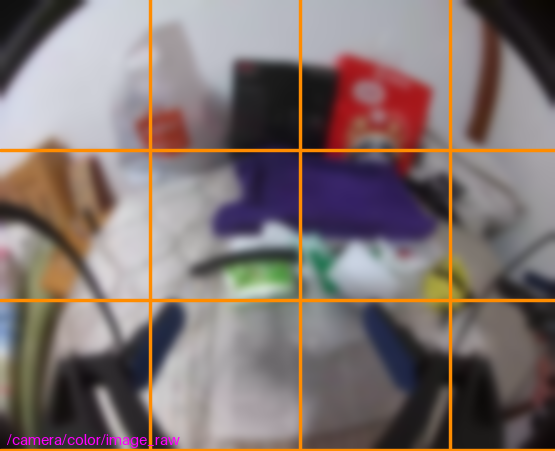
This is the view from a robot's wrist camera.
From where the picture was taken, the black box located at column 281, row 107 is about 37.3 cm away.
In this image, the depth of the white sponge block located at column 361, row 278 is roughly 20.7 cm.
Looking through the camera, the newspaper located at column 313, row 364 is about 18.4 cm away.
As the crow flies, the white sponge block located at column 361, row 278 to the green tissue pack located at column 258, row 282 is 10.9 cm.
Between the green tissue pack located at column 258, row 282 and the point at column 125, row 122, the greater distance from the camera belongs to the point at column 125, row 122.
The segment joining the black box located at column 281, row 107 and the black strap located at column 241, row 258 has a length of 32.6 cm.
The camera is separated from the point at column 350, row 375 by 17.4 cm.
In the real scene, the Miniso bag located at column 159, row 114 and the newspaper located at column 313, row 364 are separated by 40.6 cm, point to point.
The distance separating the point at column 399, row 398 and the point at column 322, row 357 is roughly 10.4 cm.
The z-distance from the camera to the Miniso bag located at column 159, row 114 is 26.6 cm.
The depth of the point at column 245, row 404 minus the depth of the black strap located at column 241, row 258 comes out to -8.2 cm.
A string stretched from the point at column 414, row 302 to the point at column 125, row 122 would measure 54.3 cm.
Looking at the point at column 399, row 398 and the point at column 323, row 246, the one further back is the point at column 323, row 246.
